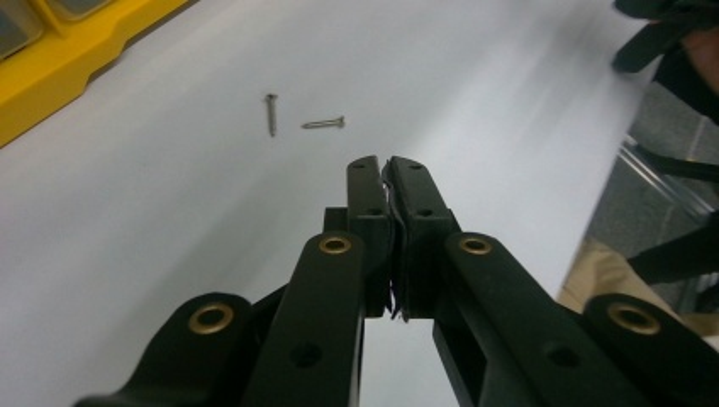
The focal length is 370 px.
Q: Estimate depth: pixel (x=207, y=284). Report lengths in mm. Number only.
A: 178
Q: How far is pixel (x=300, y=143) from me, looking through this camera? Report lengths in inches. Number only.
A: 8.3
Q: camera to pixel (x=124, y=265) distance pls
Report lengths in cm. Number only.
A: 17.1
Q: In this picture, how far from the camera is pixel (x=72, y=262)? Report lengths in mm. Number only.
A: 166
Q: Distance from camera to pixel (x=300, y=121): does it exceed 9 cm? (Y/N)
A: Y
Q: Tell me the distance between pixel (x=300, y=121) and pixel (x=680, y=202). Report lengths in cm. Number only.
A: 142.4
